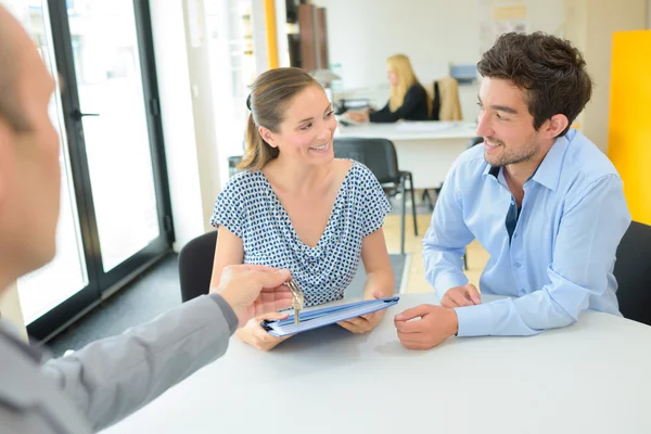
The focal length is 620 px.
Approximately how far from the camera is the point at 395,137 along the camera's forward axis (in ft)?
16.0

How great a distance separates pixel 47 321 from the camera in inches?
127

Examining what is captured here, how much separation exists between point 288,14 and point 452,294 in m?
5.66

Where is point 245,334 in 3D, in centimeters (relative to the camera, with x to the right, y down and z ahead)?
(-18, 27, 141)

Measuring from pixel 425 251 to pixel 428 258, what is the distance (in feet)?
0.15

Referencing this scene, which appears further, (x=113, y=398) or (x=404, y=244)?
(x=404, y=244)

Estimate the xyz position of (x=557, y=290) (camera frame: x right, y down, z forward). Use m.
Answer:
(0.54, 0.17, 1.45)

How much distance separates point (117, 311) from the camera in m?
3.56

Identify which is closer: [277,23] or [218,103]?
[218,103]

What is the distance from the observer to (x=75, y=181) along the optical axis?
3539 mm

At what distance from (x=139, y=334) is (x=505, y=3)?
21.4 feet

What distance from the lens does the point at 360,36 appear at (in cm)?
686

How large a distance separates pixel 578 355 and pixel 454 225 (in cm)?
68

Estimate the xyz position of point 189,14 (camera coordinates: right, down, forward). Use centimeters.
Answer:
(-96, -142, 436)

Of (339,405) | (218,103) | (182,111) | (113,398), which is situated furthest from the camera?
(218,103)

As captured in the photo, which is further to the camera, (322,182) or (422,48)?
(422,48)

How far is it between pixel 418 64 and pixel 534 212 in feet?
17.7

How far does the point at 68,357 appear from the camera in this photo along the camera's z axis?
3.15 feet

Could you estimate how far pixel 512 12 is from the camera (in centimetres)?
664

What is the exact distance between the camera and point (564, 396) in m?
1.14

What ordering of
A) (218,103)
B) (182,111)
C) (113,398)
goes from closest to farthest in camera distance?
(113,398)
(182,111)
(218,103)

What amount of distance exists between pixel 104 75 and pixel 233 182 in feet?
8.42

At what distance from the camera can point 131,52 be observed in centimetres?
423
